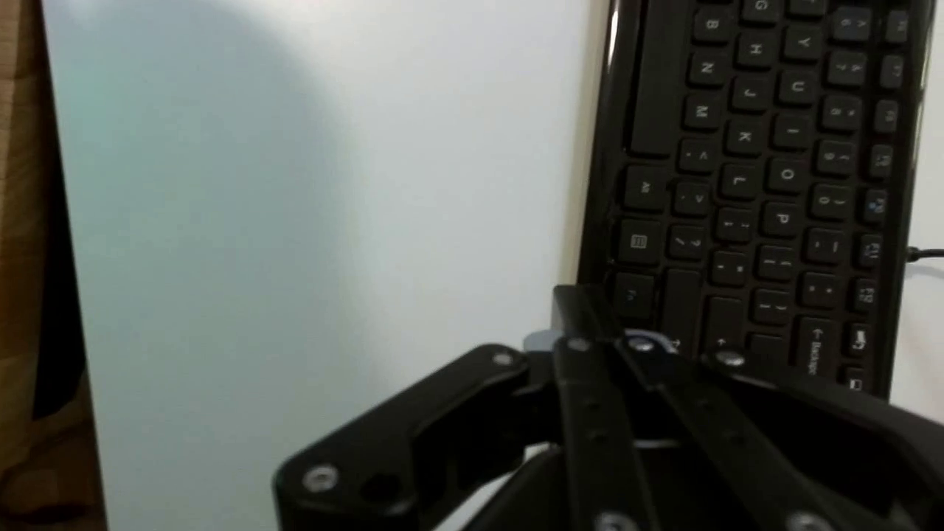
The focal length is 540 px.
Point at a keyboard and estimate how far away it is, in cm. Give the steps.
Location: (745, 184)
Edges: (592, 161), (911, 199)
Apparent size = √((911 - 592)² + (199 - 161)²) = 321 px
True size ≈ 13.5 cm
Depth = focal length × true size / apparent size = 540 × 13.5 / 321 = 22.7 cm
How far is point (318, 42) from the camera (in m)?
0.25
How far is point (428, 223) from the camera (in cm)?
25.3
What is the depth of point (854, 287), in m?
0.23
